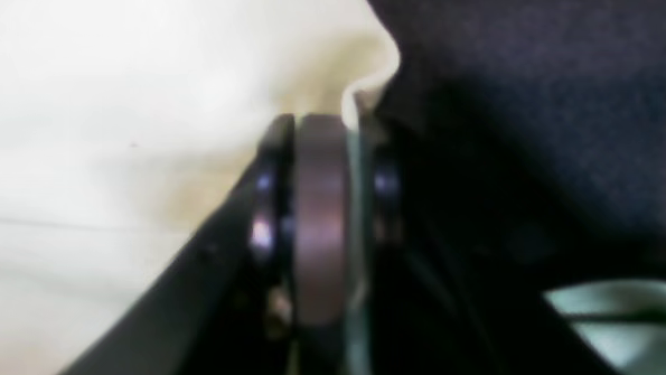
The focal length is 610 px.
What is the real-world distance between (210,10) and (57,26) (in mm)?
35

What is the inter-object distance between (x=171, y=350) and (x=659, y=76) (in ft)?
0.286

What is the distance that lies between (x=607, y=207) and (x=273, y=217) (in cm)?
6.0

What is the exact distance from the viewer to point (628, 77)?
0.102 meters

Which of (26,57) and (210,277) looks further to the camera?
(26,57)

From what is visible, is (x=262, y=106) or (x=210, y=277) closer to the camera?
(x=210, y=277)

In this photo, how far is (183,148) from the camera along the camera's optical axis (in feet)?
0.395

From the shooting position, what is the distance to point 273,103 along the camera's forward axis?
112 mm

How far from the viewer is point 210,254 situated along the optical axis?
0.280 feet

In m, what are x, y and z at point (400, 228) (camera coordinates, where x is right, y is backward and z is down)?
(0.010, -0.091, 0.006)

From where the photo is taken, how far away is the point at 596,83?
104mm

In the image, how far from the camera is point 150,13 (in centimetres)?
11.7

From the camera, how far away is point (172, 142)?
0.121 meters

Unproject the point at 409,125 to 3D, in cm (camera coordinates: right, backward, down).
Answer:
(1.4, -11.0, -1.1)

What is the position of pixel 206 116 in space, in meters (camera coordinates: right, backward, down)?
(-0.024, -0.117, -0.013)

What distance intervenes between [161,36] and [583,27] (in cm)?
7.5

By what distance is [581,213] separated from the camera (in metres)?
0.109

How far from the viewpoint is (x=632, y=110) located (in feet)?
0.339
